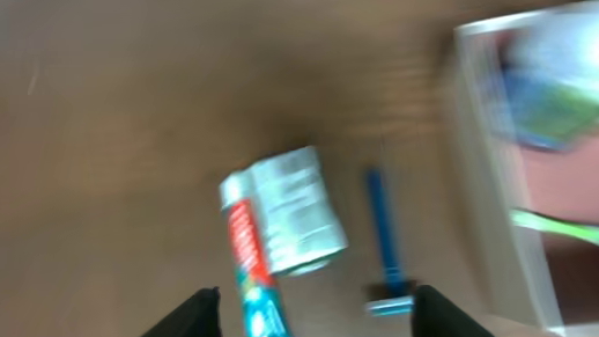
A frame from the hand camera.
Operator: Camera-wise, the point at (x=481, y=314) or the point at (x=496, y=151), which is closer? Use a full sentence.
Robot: Out of the point at (x=481, y=314) and the point at (x=496, y=151), closest to the camera is the point at (x=496, y=151).
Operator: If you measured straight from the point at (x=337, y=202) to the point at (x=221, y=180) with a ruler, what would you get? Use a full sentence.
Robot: From the point at (x=337, y=202) to the point at (x=221, y=180) it is 0.102 m.
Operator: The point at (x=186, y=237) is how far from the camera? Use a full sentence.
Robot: The camera sees the point at (x=186, y=237) at a depth of 0.320 m.
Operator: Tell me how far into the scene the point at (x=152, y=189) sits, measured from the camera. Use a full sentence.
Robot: The camera sees the point at (x=152, y=189) at a depth of 0.336 m.
